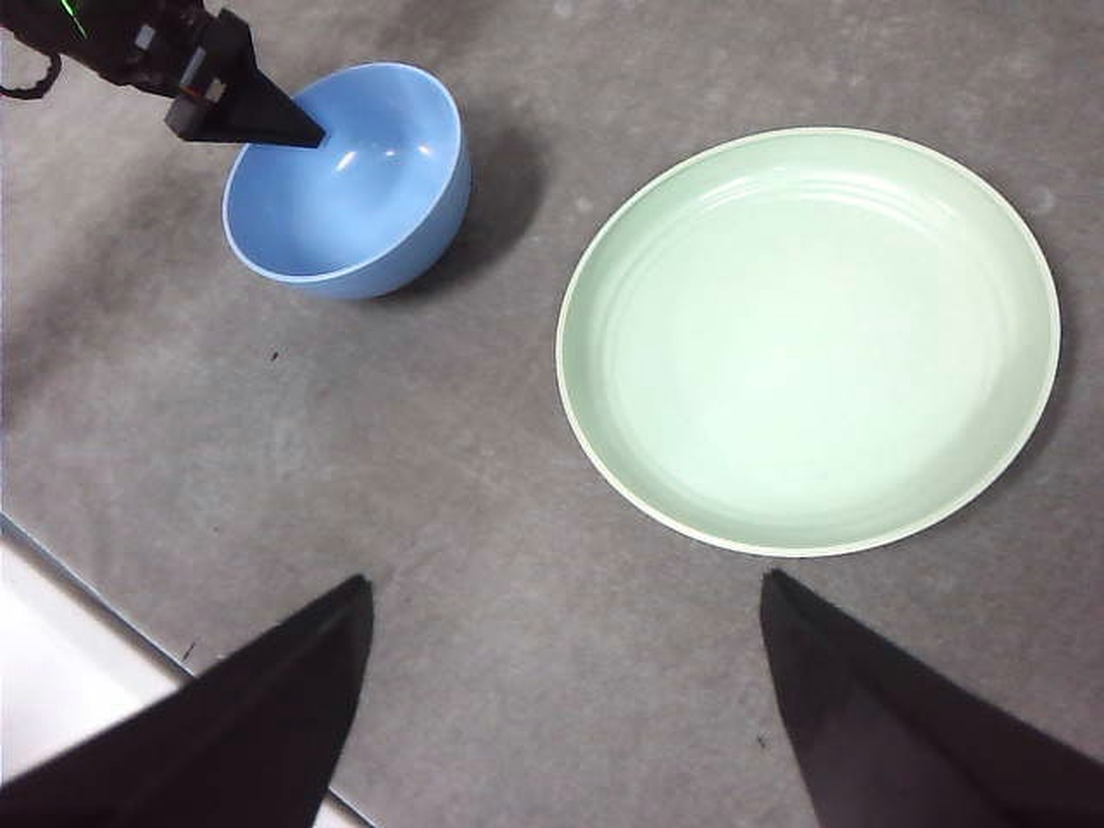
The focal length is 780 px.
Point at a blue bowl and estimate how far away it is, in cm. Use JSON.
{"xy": [342, 219], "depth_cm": 44.1}
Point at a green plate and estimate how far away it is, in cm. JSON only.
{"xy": [806, 340], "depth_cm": 34.2}
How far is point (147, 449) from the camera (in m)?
0.424
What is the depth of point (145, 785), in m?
0.069
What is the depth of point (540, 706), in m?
0.315
